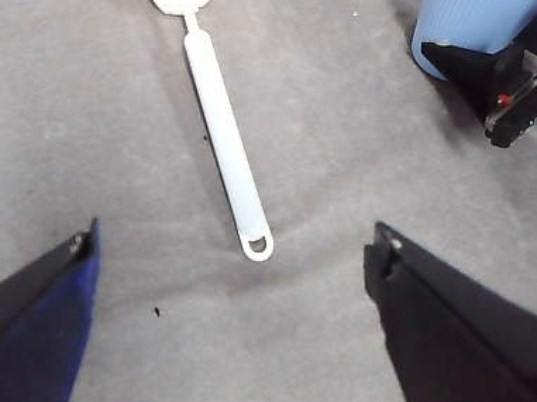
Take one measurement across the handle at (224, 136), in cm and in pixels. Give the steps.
Actual size ≈ 17.0 cm
Endpoints: (191, 28), (262, 260)
Apparent size = √((262 − 191)² + (260 − 28)²) = 243 px
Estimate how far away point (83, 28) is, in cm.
47.8
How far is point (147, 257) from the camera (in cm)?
38.6
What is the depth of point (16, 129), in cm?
42.4
